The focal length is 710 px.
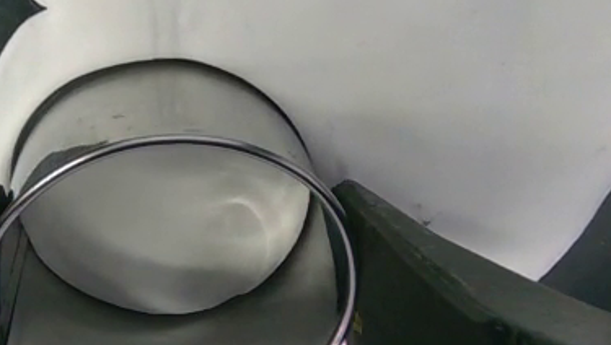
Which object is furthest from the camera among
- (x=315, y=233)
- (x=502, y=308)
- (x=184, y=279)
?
(x=184, y=279)

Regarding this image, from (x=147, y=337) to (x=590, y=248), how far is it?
109 mm

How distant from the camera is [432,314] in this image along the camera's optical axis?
8.4 centimetres

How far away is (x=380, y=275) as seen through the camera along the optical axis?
9.7 cm

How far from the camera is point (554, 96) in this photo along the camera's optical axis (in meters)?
0.145

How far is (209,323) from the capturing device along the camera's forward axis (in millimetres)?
144

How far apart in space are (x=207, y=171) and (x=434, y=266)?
4.9cm

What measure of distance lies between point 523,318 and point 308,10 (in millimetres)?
71

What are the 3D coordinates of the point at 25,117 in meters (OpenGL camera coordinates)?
(-0.056, 0.011, -0.133)

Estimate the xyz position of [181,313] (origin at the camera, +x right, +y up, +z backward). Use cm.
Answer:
(-2.6, -2.9, -14.7)

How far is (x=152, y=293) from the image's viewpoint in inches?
5.63

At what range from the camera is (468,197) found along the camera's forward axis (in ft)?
0.507

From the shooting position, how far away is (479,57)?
138 mm

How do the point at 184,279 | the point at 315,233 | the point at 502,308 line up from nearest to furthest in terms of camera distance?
the point at 502,308 < the point at 315,233 < the point at 184,279

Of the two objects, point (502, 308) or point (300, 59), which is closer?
point (502, 308)

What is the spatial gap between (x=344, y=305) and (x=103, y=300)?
0.061 meters

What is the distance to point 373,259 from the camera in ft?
0.339

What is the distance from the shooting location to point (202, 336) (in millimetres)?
142

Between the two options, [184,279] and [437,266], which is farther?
[184,279]

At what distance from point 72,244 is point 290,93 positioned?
0.052 meters

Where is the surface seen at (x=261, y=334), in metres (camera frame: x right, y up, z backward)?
(-0.009, -0.031, -0.139)

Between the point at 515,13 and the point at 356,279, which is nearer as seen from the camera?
the point at 356,279

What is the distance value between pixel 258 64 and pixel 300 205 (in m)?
0.029
